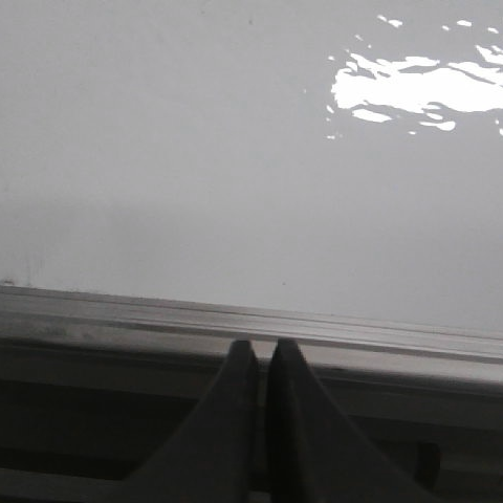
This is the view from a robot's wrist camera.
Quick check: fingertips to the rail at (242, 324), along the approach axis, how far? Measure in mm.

63 mm.

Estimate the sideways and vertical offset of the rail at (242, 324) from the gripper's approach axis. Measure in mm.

Left: 7 mm, down: 24 mm.

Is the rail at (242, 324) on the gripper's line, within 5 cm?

Yes.

